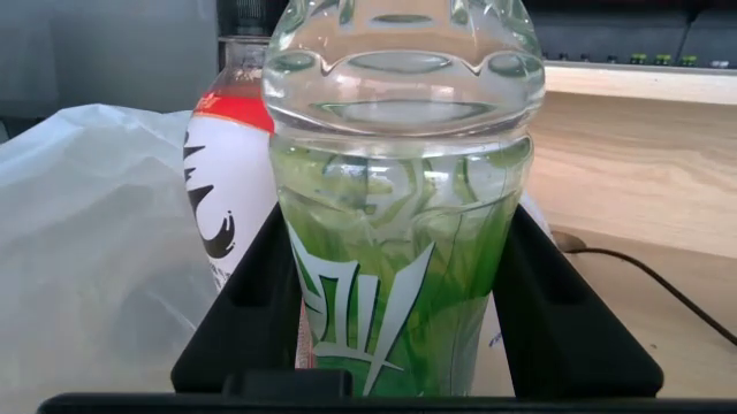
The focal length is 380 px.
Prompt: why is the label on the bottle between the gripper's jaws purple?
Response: it isn't purple, the label on that bottle is green with white markings.

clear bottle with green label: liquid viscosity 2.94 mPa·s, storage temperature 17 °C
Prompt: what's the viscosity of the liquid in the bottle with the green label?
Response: the liquid's viscosity is listed as 2.94 mPa·s.

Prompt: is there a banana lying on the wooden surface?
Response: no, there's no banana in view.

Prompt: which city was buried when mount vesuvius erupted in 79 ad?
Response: pompeii

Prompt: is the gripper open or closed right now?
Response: open, around a bottle

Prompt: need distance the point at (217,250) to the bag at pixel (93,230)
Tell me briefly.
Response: Roughly 9.8 centimeters.

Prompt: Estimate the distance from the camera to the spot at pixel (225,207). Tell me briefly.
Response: Roughly 12.2 centimeters.

